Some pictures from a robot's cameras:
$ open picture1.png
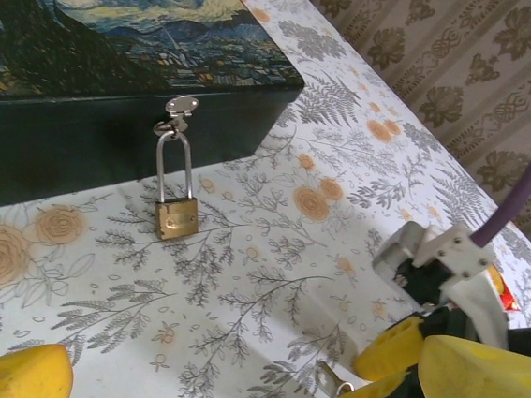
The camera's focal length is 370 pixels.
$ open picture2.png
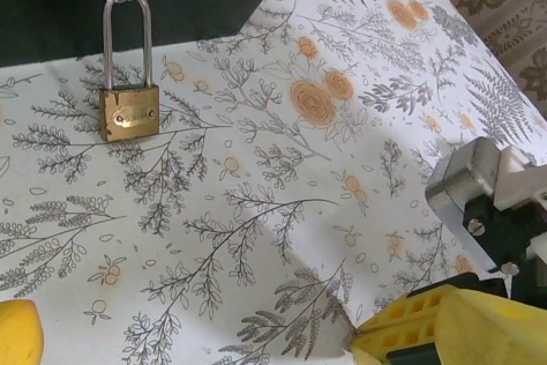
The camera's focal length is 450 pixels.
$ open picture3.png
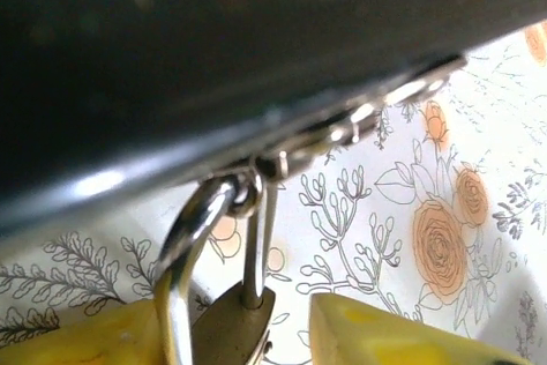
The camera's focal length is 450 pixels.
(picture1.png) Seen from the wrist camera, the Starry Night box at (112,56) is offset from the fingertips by 7.4 centimetres left.
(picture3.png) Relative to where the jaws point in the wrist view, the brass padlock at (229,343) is 0.2 centimetres down.
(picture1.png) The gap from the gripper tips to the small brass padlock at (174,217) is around 16.9 centimetres.
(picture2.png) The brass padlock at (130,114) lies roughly 15.0 centimetres from the fingertips.
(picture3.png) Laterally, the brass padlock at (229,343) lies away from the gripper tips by 0.2 centimetres left.
